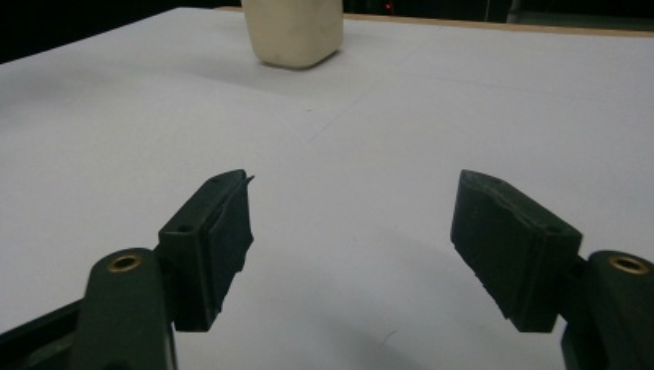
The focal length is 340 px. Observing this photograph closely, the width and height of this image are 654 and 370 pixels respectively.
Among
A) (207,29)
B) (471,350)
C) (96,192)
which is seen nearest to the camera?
(471,350)

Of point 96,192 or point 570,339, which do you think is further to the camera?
point 96,192

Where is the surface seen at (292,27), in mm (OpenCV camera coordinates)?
(-32, -144, 311)

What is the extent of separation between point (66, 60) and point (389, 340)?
53.6 cm

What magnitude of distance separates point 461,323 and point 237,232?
3.79 inches

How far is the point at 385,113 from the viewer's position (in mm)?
260

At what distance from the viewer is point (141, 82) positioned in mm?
360

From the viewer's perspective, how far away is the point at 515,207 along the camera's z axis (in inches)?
3.03

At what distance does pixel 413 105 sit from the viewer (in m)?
0.27

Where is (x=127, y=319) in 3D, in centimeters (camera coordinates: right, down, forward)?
(-3.2, 2.1, 5.3)

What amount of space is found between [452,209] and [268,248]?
96 millimetres

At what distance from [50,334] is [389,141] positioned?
0.658 feet

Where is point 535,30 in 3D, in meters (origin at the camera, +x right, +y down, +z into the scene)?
(0.234, -0.173, 0.381)

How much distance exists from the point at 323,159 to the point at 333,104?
3.02 inches

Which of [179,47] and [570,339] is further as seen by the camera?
[179,47]

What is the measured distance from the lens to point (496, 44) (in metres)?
0.35

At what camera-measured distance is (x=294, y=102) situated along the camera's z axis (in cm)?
28.8

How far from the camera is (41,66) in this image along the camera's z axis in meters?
0.43

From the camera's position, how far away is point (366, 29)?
0.43m

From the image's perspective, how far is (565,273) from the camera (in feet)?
0.23

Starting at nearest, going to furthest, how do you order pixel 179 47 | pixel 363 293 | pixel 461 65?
pixel 363 293 < pixel 461 65 < pixel 179 47

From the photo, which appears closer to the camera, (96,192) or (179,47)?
(96,192)

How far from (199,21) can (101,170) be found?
0.40 meters
